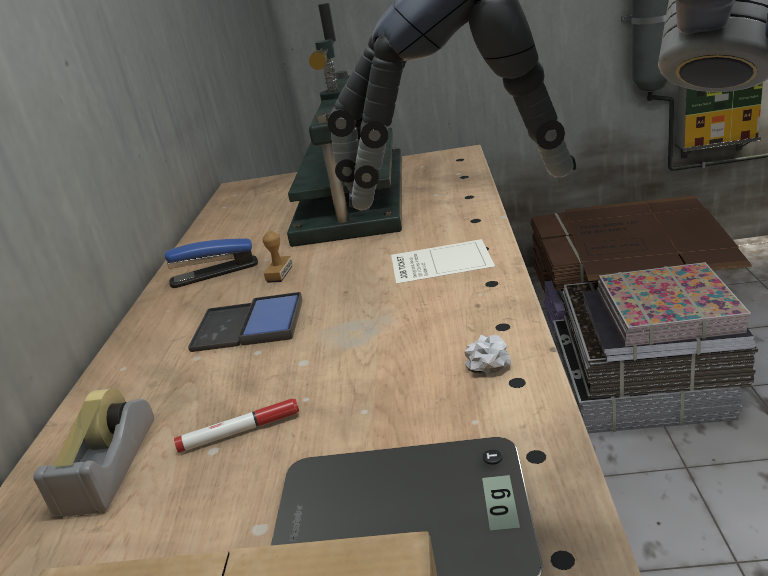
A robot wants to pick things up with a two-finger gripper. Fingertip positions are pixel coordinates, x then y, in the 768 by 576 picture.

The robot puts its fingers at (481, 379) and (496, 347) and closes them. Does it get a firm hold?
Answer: Yes

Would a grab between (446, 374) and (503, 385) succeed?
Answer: No

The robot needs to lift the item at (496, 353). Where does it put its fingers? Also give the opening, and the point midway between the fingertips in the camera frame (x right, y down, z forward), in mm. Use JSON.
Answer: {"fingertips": [[460, 357], [515, 368]], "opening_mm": 69, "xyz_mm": [118, 85, 780]}

